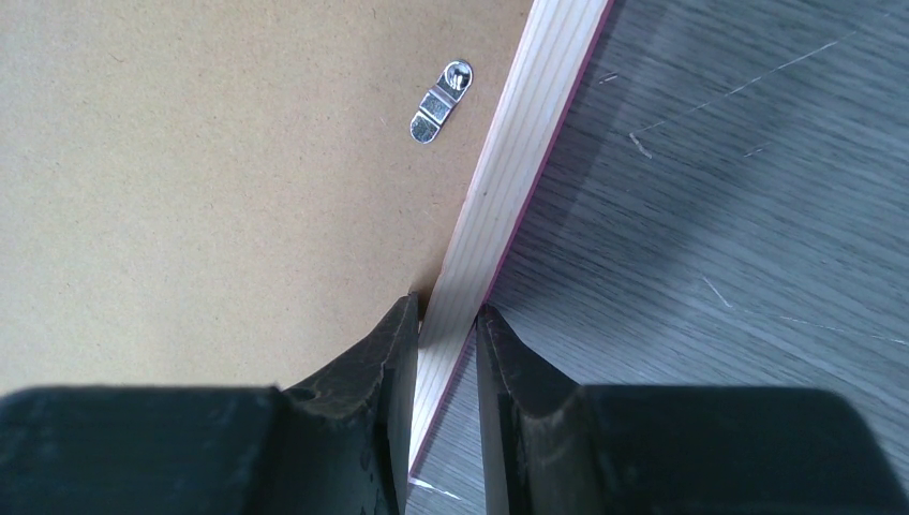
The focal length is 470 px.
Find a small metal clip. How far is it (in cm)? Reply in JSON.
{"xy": [443, 97], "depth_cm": 13.1}
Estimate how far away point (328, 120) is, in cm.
14.6
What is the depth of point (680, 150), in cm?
11.7
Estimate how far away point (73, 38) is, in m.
0.157
